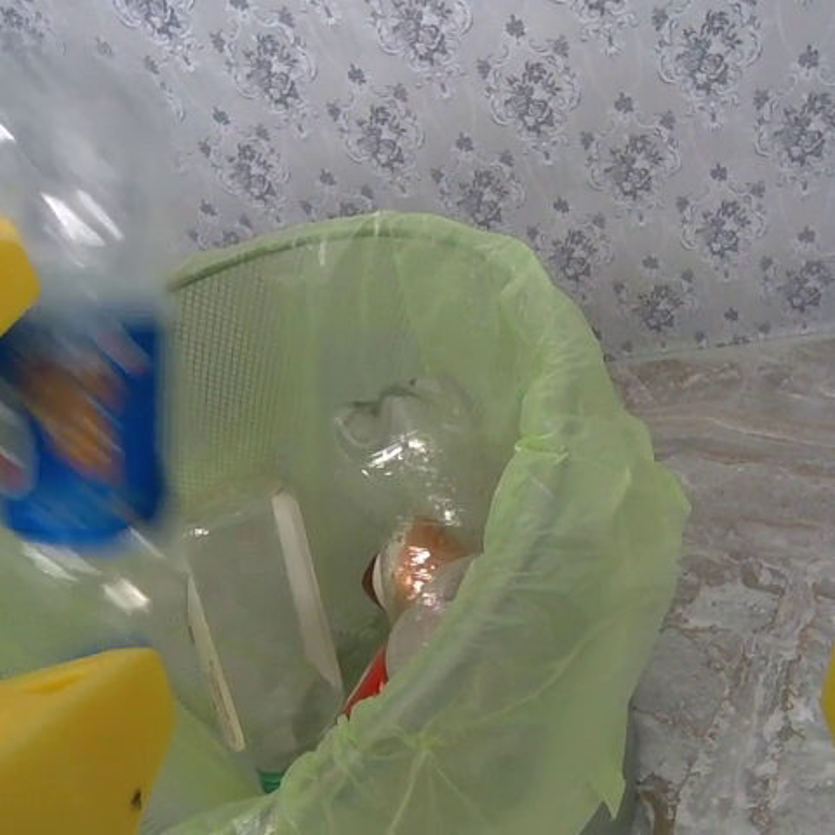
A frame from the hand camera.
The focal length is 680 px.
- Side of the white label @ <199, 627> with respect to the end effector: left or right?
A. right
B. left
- B
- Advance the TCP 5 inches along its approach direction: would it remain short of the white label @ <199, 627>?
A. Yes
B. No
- A
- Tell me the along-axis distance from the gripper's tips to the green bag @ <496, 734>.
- 0.021 meters
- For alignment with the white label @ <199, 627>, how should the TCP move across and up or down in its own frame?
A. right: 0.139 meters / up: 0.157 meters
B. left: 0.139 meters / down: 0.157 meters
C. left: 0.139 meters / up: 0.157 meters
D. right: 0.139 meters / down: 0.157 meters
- B
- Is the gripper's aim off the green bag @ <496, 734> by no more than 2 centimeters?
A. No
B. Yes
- A
